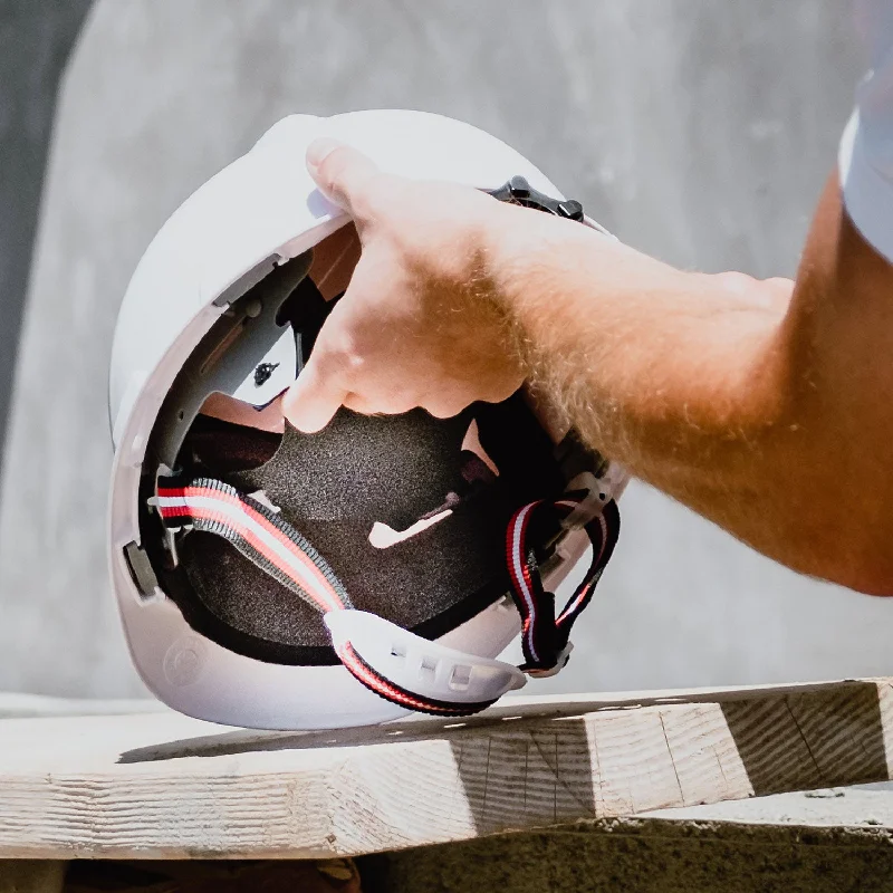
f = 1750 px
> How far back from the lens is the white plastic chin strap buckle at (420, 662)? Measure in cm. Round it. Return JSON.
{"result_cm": 69}
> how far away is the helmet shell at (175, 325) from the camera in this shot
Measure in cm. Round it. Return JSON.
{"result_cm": 69}
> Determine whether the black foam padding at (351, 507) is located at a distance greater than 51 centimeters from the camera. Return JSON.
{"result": true}
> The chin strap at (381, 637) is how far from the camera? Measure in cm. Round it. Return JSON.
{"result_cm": 68}
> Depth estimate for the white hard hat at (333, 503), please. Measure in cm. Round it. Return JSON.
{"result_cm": 78}
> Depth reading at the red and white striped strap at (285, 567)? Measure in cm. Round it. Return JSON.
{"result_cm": 71}
